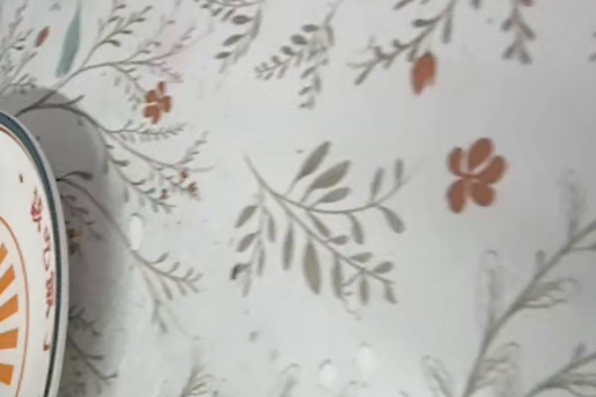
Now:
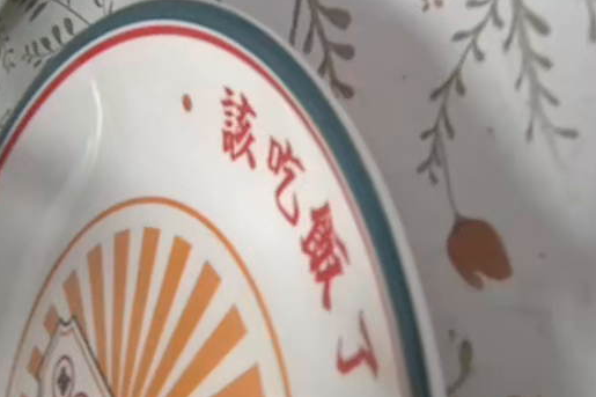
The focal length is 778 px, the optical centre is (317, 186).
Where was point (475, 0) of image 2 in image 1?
out of view
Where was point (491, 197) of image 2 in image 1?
out of view
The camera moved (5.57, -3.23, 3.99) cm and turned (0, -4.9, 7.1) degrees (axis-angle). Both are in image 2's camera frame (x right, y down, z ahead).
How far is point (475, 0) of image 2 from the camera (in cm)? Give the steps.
Match in image 1: out of view, so can't triangulate
Estimated depth ≈ 12.6 cm
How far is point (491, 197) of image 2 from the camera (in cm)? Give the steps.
Match in image 1: out of view, so can't triangulate
Estimated depth ≈ 11.8 cm
